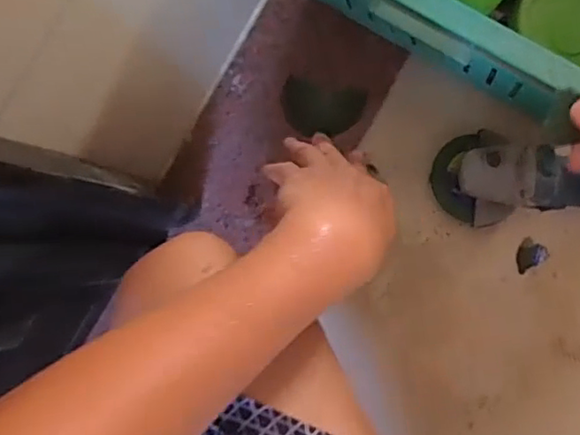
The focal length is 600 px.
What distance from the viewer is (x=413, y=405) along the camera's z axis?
27.39 inches

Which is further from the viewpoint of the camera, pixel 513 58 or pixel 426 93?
pixel 426 93

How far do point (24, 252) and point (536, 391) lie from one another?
566 millimetres

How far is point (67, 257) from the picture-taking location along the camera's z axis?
604mm

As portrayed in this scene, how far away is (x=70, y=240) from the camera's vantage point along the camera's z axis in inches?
23.71

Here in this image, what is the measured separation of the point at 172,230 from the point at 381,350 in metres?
0.287

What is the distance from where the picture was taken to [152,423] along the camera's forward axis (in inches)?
12.26

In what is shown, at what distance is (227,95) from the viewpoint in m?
0.773

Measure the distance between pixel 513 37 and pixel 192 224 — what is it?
0.437 m

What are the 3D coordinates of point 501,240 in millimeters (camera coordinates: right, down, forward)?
(256, 28, 693)

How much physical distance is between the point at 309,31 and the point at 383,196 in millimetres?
372

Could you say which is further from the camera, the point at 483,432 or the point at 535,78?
the point at 483,432

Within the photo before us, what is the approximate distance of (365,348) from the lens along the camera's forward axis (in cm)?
69.7

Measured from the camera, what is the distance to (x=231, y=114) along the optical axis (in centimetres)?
77.8

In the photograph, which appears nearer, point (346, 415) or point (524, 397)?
point (346, 415)

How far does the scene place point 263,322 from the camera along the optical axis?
1.121ft

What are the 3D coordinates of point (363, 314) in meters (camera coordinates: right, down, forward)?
(0.090, 0.112, 0.701)

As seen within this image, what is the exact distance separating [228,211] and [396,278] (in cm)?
22.1

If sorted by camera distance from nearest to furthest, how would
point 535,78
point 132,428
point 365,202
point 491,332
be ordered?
point 132,428, point 365,202, point 535,78, point 491,332

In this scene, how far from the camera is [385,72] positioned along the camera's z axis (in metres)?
0.741

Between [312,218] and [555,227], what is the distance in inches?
16.60

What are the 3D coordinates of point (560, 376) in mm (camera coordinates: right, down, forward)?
(322, 187, 680)

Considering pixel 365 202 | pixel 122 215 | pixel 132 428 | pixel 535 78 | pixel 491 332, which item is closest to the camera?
pixel 132 428
